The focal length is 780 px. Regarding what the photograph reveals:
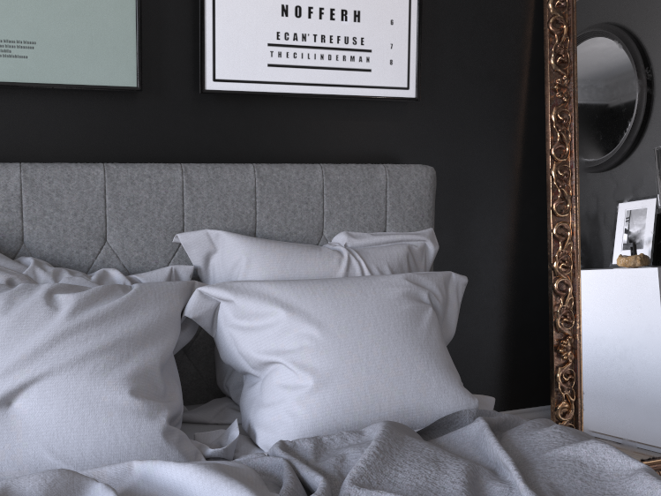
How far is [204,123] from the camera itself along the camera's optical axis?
252cm

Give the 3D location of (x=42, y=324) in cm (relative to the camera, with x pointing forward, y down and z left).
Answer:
(178, 17, 66)

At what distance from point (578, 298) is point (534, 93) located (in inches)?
31.4

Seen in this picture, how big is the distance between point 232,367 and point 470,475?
769 mm

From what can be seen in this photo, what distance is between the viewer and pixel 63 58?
90.0 inches

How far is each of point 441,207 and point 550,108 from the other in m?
0.55

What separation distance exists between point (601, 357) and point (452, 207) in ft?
2.76

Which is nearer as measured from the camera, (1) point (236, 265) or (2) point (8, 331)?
(2) point (8, 331)

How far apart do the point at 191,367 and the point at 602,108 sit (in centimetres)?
184

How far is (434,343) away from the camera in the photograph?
6.93 feet

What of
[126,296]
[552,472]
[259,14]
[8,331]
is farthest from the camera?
[259,14]

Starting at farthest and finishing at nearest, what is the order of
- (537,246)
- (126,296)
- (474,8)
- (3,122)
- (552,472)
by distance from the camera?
(537,246), (474,8), (3,122), (126,296), (552,472)

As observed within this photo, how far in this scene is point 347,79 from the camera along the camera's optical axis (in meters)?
2.65

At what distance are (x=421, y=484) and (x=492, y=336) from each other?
5.30ft

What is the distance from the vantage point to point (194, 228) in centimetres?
238

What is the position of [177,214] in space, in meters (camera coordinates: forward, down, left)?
(2.35, -0.10, 0.46)

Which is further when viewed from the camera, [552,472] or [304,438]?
[304,438]

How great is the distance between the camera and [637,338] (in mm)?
3135

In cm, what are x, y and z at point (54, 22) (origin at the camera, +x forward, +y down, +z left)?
(227, -66, 81)

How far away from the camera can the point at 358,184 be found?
2588 millimetres

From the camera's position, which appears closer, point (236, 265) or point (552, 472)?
point (552, 472)

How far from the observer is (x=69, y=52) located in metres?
2.29

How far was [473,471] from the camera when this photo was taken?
1599 millimetres
